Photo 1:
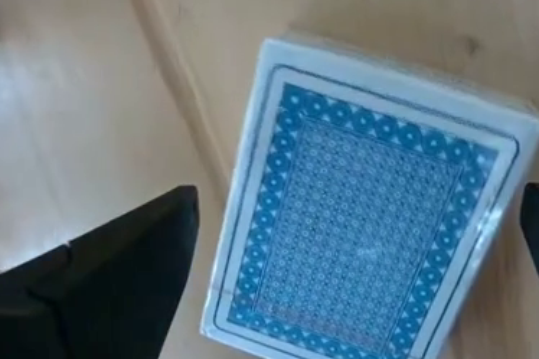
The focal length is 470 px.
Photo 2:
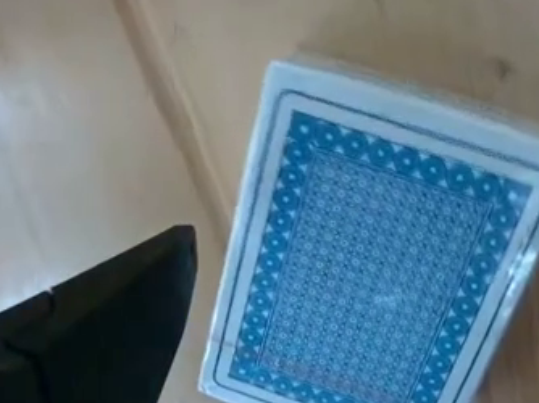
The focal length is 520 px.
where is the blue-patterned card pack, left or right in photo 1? Right.
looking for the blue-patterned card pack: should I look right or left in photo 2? Right.
